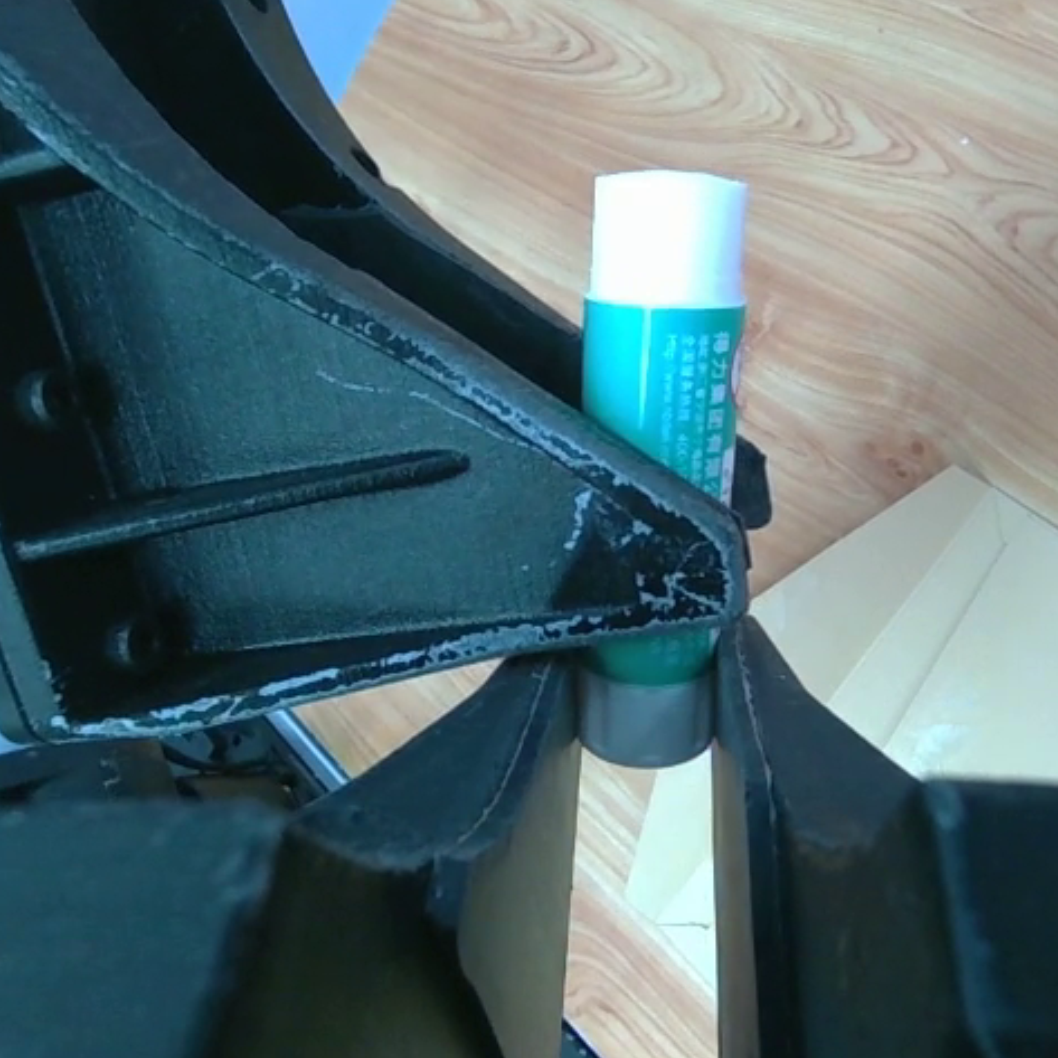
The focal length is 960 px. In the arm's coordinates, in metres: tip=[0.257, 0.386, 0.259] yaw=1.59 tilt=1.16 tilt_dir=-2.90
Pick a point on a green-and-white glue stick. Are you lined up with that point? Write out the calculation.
Green-and-white glue stick: pixel (667, 215)
Where the gripper would land if lowered straight down: (603, 638)
Offset right in the picture ≈ 0.034 m
Offset up in the picture ≈ 0.040 m
Picture right, in the arm's axes = (cos(yaw), sin(yaw)) = (cos(1.59), sin(1.59)) = (-0.019, 1.000)
Picture up, in the arm's axes = (-sin(yaw), cos(yaw)) = (-1.000, -0.019)
Move = offset right × picture right + offset up × picture up = 0.034 × (-0.019, 1.000) + 0.040 × (-1.000, -0.019) = (-0.041, 0.033) m
New position = tip + move = (0.257, 0.386) + (-0.041, 0.033) = (0.216, 0.419) m
Length of the move = √((-0.041)² + 0.033²) = 0.053 m
Lined up (within 0.02 m)? 0.053 ≥ 0.02, so no
